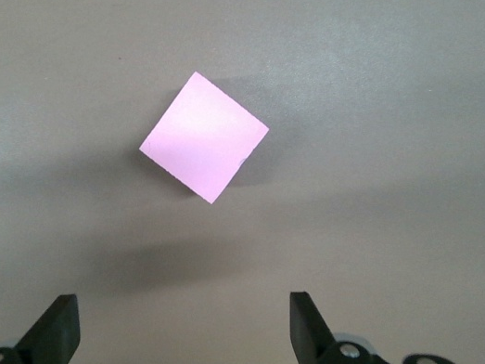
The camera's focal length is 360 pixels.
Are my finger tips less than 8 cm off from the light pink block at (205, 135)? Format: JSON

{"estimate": false}

